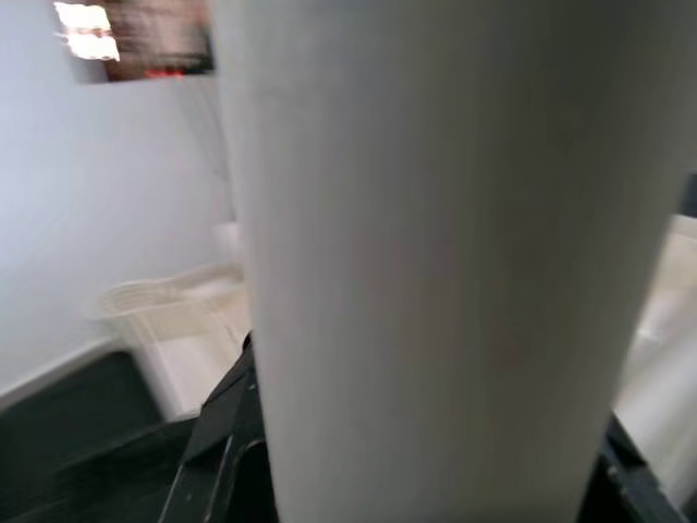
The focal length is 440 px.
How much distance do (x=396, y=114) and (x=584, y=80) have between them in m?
0.021

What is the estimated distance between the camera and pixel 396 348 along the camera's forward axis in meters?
0.057

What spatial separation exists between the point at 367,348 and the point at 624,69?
0.145 feet

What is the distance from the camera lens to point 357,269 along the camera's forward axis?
0.180 feet

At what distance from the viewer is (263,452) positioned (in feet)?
0.214

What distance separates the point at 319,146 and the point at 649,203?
4.1 cm

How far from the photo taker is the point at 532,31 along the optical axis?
0.158 feet

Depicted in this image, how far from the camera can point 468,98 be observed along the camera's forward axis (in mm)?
49

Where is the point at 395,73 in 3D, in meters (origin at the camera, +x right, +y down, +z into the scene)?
(0.005, -0.021, 0.050)

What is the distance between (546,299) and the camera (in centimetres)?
5.4

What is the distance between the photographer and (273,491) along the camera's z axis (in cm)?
6.7

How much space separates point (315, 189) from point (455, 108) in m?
0.019

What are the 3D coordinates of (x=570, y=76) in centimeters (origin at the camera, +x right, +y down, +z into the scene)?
(2.4, -2.0, 4.8)

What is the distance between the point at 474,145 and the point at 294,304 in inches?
1.21

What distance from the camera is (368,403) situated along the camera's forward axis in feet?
0.200

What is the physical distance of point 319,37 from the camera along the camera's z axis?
5.1 centimetres

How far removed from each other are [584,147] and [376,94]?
24mm

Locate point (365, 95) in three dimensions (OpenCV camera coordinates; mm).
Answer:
(2, -19, 50)
